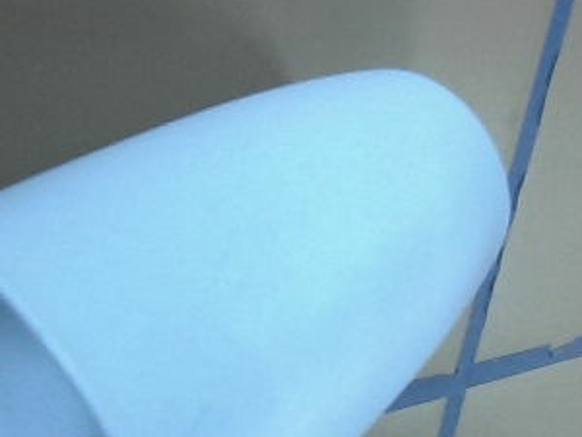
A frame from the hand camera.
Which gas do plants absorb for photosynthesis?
Carbon dioxide
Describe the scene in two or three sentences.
A smooth, light blue object with a rounded end fills much of the view, reaching in from the left. Behind it is a pale greyish surface marked with crossing strips of darker blue tape. The upper left of the background is in shadow.
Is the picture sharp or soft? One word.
Soft
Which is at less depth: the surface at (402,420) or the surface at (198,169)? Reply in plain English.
Comparing the surface at (402,420) with the surface at (198,169), the nearer to the camera is the surface at (198,169).
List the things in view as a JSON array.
["light blue rounded object", "blue tape strips", "pale greyish surface"]
